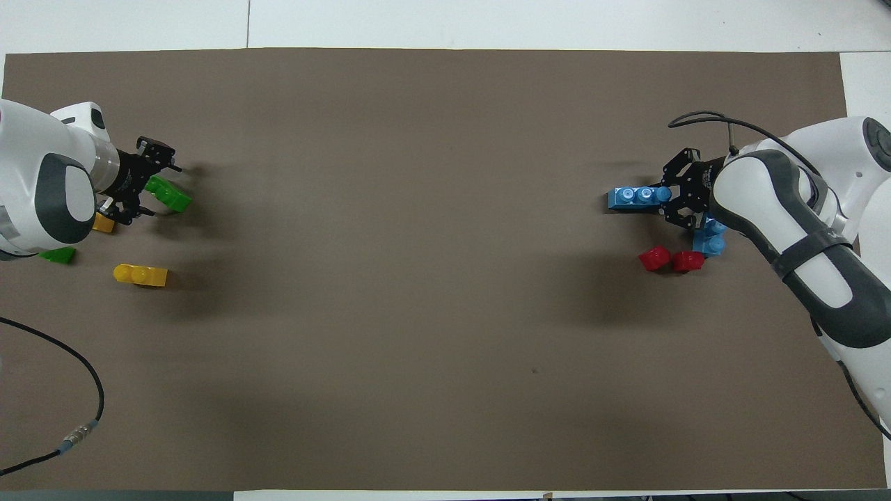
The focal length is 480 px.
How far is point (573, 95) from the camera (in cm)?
89.0
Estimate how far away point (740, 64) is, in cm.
89.3
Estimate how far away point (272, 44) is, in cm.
90.1
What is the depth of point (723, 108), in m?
0.89
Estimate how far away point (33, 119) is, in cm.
56.0
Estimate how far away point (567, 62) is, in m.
0.89
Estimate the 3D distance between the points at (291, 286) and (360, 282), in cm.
12.5
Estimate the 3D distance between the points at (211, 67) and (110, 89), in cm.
19.1
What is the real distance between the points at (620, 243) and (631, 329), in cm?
15.3
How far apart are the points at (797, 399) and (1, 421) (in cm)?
137.3
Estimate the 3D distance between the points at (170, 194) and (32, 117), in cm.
27.1
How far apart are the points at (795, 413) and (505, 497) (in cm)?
51.9
